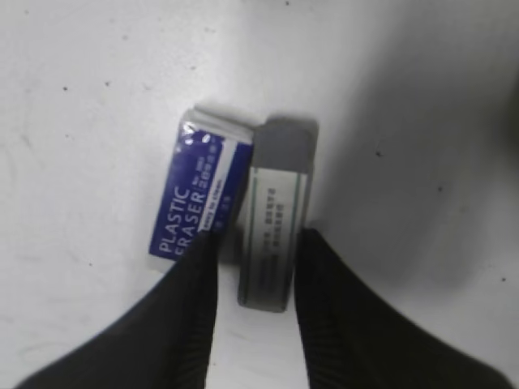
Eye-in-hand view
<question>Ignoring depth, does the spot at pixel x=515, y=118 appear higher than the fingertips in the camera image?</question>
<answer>Yes.</answer>
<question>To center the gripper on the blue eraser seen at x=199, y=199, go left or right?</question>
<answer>Left.</answer>
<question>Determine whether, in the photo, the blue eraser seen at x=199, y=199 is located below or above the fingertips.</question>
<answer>Above.</answer>
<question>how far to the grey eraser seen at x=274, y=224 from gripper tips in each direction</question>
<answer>Right 0.004 m, then up 0.020 m, then back 0.010 m.</answer>
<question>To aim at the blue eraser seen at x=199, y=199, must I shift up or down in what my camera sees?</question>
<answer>Up.</answer>
